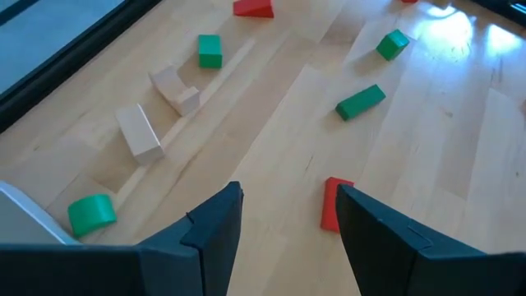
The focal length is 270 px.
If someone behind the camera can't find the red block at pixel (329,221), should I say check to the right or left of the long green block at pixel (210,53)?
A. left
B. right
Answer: B
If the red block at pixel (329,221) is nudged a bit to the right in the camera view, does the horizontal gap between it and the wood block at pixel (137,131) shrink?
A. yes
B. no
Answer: B
